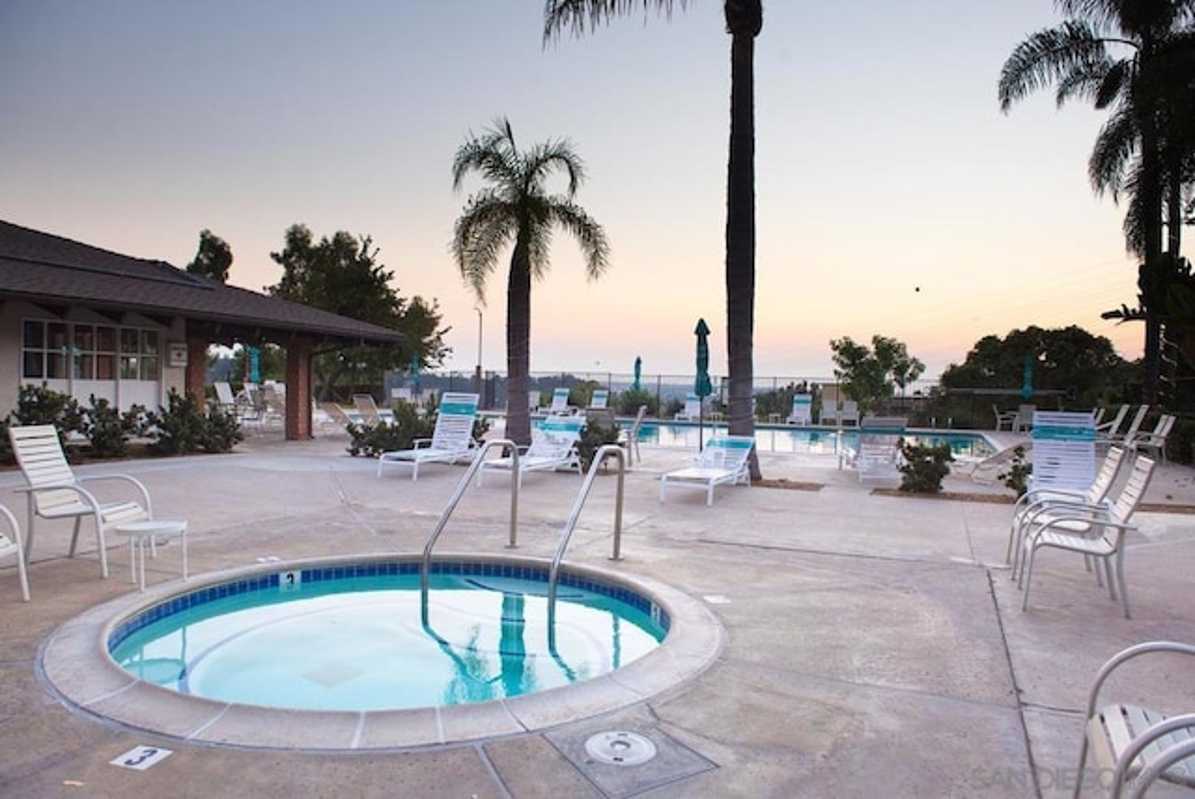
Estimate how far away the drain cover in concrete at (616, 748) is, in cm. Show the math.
Endpoints: (584, 748), (656, 748)
Real span ≈ 26.9 cm
Span in the image = 656 - 584 = 72 px
Focal length ≈ 800 px
Depth = focal length · real span / span in the image = 800 · 26.9 / 72 = 298.9 cm
